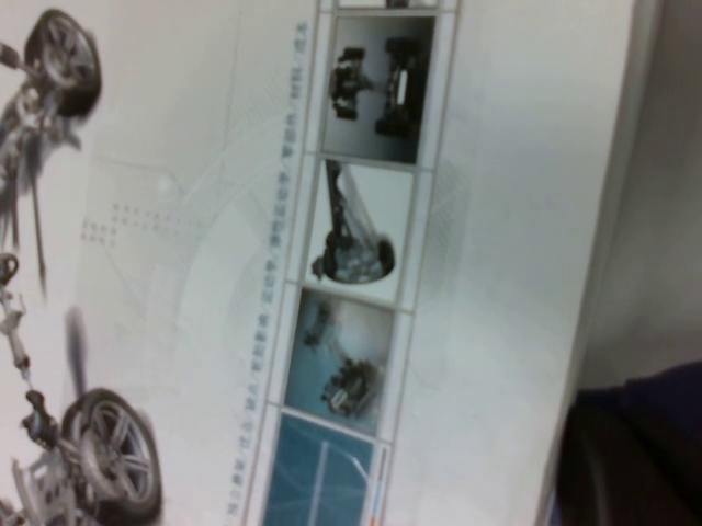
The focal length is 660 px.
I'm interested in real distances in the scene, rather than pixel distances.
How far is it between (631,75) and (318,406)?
0.271 feet

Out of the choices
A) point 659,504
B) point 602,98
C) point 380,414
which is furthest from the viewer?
point 380,414

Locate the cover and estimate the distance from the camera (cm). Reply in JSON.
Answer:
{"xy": [275, 275], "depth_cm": 13.8}

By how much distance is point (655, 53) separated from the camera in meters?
0.111

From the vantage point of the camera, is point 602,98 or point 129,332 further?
point 129,332

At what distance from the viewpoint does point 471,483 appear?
0.122 m

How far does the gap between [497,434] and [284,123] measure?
7.3 cm

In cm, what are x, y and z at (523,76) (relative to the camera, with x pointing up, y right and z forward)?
(3.4, 2.9, 11.2)

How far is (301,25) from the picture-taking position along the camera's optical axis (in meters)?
0.133

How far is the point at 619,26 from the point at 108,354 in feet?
0.421

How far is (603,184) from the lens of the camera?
0.354 feet

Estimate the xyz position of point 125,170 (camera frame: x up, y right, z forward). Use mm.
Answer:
(25, -52, 156)

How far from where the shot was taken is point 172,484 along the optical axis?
154 mm

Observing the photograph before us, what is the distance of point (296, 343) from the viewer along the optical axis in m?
0.137

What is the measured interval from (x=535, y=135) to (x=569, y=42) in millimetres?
15

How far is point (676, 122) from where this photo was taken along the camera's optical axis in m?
0.111

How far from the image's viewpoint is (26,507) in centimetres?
17.7

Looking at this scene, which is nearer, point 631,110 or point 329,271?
point 631,110
